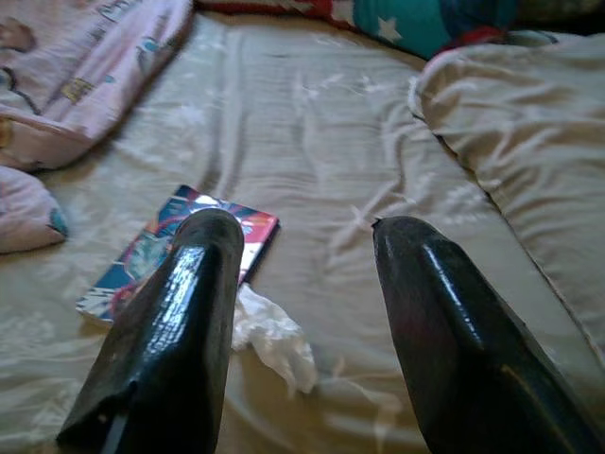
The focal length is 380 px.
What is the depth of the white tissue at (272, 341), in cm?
36.4
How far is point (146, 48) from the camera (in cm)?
76.6
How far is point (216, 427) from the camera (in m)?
0.070
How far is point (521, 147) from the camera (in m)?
0.513
